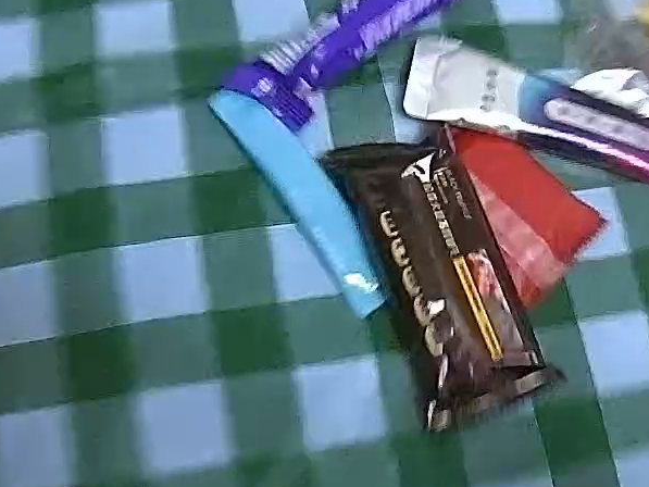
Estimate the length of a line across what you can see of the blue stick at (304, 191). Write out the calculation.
Physical size ~ 10.6 cm
Opposite edges: (234, 91), (382, 302)
Size in pixels = sqrt((382 - 234)**2 + (302 - 91)**2) = 258 px
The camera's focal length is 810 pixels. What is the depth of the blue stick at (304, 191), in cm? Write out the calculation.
Depth = focal length * physical size / size in pixels = 810 * 10.6 / 258 = 33.3 cm
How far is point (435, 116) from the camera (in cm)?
33.0
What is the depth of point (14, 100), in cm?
31.3
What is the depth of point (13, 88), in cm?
31.4
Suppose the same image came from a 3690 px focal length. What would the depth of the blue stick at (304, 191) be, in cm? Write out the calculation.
Depth = focal length * physical size / size in pixels = 3690 * 10.6 / 258 = 151.6 cm
